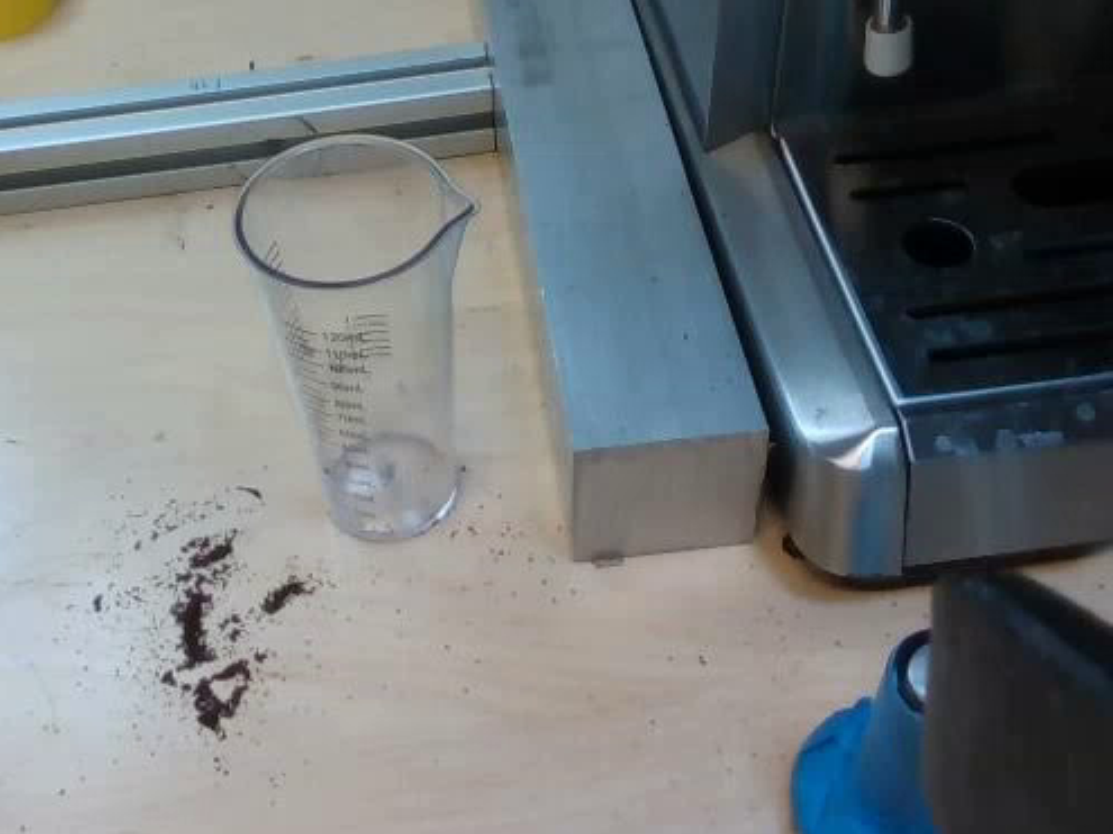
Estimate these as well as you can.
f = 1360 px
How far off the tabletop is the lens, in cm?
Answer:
32.7
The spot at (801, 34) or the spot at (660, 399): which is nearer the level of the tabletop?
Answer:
spot at (660, 399)
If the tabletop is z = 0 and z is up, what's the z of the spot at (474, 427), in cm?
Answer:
0.0
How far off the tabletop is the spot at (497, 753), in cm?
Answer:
0.0
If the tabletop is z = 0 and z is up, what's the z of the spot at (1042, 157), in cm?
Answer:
5.5
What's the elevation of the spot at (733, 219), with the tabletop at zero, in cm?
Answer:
5.1
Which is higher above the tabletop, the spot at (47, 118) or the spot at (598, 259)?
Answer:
spot at (598, 259)
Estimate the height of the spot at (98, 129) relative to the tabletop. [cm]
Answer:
2.8
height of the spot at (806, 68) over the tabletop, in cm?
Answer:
7.4
